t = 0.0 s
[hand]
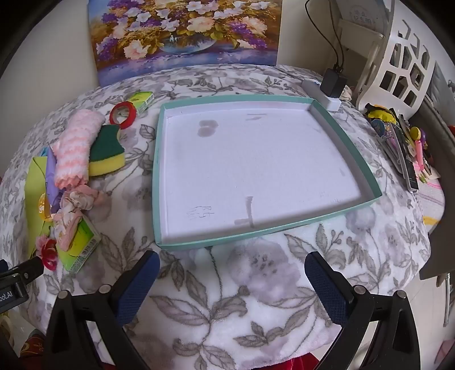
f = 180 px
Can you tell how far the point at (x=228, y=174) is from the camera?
21 centimetres
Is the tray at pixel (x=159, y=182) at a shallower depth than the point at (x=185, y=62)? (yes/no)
yes
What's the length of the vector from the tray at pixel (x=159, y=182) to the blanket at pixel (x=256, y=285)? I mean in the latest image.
15 centimetres
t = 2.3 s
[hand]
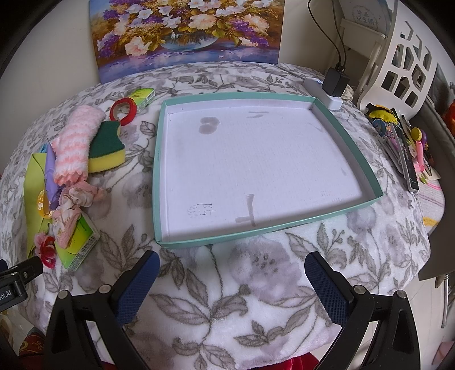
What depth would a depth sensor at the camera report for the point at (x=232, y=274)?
16 centimetres
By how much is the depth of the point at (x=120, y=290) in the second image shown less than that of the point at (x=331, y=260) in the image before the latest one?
11 centimetres
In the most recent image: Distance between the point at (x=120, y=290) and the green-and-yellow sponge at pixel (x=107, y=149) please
19 centimetres
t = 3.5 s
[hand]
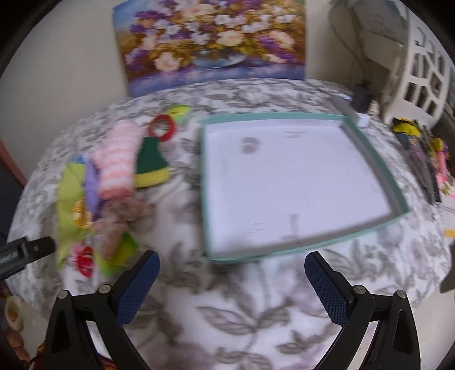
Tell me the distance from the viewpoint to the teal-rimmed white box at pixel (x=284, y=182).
23 centimetres
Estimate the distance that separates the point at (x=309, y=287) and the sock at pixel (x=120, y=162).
25 centimetres
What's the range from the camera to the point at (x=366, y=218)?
19 centimetres
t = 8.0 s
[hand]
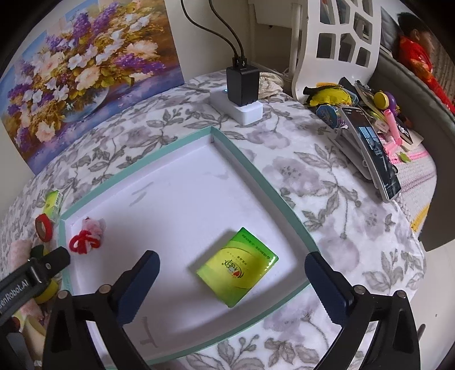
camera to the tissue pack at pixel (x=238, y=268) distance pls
15 centimetres
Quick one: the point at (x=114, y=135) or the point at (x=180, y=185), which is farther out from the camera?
the point at (x=114, y=135)
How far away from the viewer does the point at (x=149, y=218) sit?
20 centimetres
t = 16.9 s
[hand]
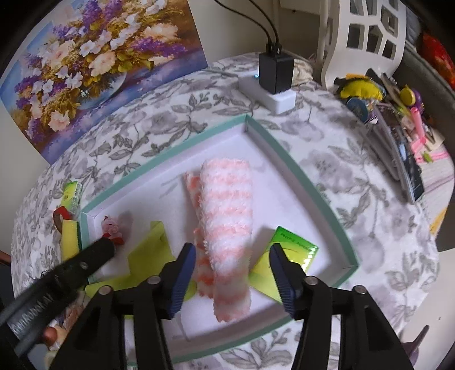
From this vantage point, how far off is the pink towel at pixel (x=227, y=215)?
15 centimetres
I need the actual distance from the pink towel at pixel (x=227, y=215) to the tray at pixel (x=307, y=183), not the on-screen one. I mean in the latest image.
10 centimetres
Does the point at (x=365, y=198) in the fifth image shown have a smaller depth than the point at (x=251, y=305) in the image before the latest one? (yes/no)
no
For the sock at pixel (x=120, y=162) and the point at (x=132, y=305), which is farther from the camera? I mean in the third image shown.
the sock at pixel (x=120, y=162)
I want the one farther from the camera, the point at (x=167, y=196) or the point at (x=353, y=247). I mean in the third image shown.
the point at (x=167, y=196)
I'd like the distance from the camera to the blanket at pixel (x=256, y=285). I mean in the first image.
16 centimetres
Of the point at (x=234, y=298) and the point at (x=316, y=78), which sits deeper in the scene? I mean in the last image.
the point at (x=316, y=78)
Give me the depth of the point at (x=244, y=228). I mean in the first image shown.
18 centimetres
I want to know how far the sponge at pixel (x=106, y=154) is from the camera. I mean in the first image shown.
18 centimetres
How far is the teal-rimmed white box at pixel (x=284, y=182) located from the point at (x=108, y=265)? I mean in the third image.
25 centimetres
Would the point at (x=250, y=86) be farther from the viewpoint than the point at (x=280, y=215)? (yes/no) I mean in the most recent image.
yes
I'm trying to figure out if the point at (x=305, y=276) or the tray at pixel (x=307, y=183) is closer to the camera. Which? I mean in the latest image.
the point at (x=305, y=276)
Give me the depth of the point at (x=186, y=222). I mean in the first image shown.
18 centimetres
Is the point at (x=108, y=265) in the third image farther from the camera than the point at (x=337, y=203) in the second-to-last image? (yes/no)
no
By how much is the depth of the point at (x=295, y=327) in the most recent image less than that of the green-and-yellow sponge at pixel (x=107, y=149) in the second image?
4 centimetres
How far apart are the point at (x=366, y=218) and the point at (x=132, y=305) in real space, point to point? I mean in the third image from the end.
27 centimetres
